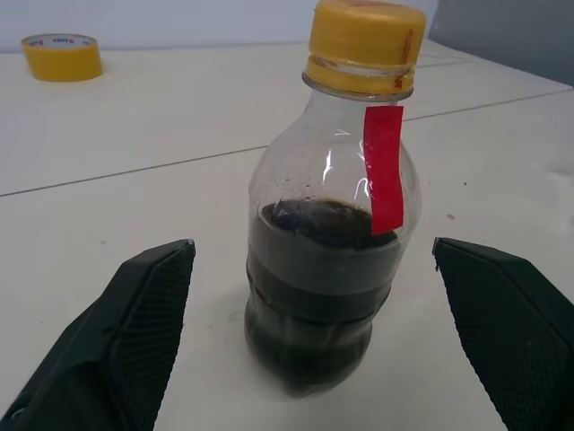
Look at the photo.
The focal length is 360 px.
Check whether the distance from the camera to pixel 319,28 is below 0.06 metres. True or false? false
Figure out whether pixel 89,319 or pixel 413,57 is nearer the camera. pixel 89,319
How far into the scene is pixel 458,303, counting from the camera? Round it. 0.09 metres
